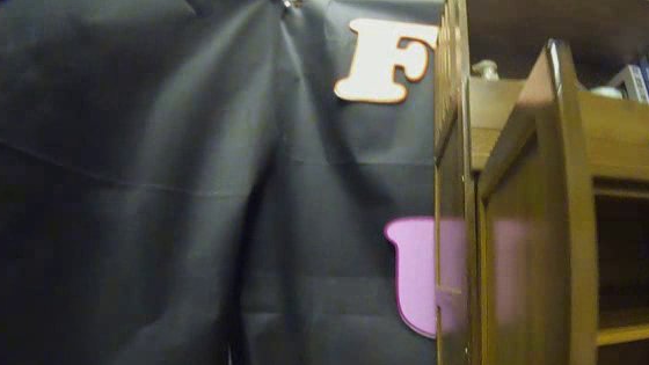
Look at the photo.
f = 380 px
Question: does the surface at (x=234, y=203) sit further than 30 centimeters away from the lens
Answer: Yep

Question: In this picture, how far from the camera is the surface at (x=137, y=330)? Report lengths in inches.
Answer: From where the picture was taken, the surface at (x=137, y=330) is about 16.5 inches away.

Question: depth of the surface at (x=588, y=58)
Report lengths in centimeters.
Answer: Relative to the camera, the surface at (x=588, y=58) sits at a depth of 73.7 centimeters.

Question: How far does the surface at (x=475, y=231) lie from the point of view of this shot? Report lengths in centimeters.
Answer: The depth of the surface at (x=475, y=231) is 38.1 centimeters.

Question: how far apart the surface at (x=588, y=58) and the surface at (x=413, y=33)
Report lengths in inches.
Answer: As the crow flies, the surface at (x=588, y=58) to the surface at (x=413, y=33) is 18.0 inches.

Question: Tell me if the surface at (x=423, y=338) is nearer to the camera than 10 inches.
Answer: Nope

